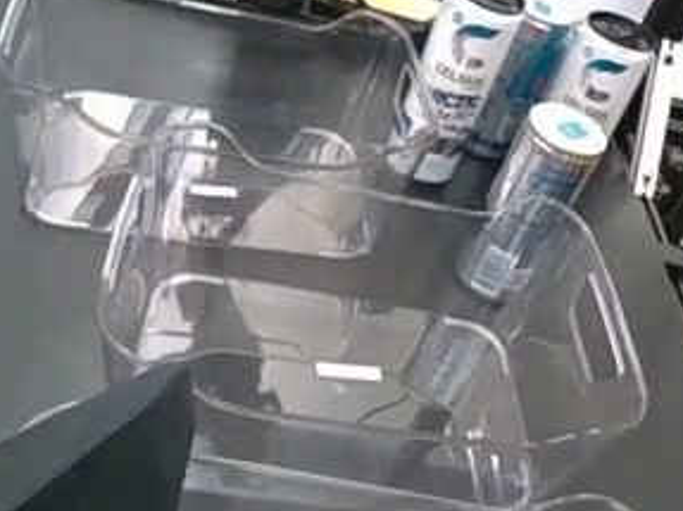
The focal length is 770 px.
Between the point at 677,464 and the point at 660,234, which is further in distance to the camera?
the point at 660,234

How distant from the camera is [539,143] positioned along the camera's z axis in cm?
45.9

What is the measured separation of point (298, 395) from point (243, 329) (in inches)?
2.19

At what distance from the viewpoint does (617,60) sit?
1.747ft

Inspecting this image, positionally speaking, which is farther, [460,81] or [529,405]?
[460,81]

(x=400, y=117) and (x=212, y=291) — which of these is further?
(x=400, y=117)

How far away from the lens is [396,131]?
22.52 inches

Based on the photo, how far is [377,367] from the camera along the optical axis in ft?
1.544

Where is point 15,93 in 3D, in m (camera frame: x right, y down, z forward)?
(-0.180, -0.090, 0.442)

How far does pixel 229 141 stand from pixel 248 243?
0.080 meters

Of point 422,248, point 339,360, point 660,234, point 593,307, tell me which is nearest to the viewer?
point 593,307

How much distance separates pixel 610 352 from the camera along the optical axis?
39.7cm

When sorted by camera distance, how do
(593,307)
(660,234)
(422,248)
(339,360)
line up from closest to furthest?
(593,307)
(339,360)
(422,248)
(660,234)

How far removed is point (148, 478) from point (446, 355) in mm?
411

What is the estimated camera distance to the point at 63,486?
74mm

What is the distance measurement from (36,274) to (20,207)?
5.8cm

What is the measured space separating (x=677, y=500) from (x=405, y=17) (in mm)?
515

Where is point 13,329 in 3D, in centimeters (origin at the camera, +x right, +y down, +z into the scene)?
(-17.7, 4.0, 43.1)

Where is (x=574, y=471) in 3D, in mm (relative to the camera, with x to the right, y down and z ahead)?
(136, 126, 439)

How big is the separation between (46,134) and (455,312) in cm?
27.8

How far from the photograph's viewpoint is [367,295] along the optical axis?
20.21 inches

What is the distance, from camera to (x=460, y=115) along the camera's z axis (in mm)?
595

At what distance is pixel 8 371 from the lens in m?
0.411
